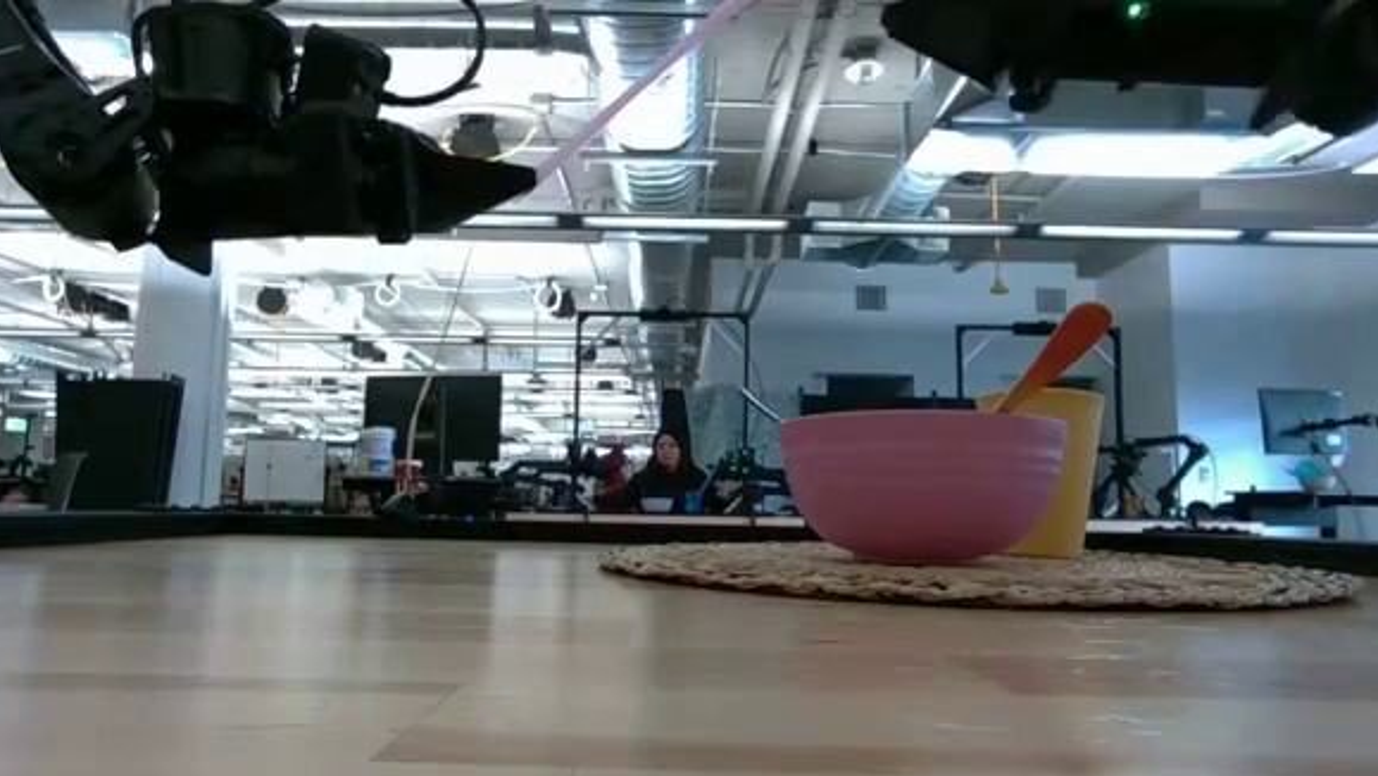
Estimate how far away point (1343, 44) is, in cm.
38.1
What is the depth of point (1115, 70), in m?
0.419
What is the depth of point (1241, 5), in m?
0.378
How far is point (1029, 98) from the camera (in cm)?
49.5
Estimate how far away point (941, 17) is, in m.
0.443
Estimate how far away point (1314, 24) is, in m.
0.373
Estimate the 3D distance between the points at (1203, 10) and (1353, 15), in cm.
6.8
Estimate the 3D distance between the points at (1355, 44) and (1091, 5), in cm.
12.0
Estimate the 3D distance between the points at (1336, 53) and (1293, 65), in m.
0.036
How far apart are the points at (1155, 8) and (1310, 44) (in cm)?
7.1
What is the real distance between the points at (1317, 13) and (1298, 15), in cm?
1.4
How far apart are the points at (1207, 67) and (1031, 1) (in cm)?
11.4
